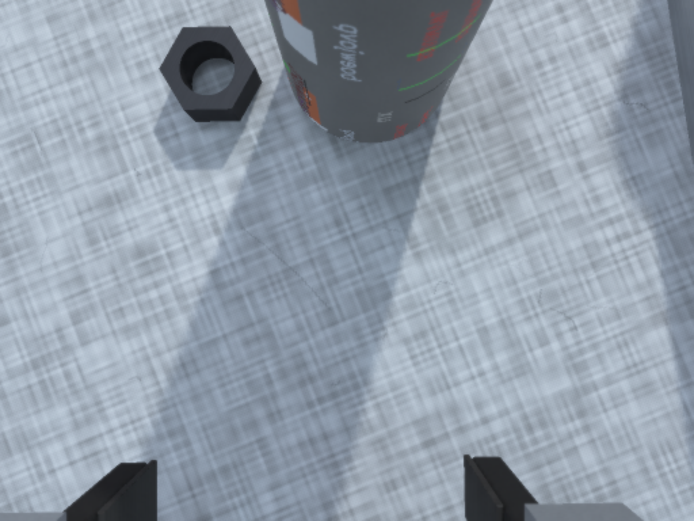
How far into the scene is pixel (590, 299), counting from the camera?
18.2 cm
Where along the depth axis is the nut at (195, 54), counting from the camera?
17.8 cm
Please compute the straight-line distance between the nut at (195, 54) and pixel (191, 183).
4.1 cm
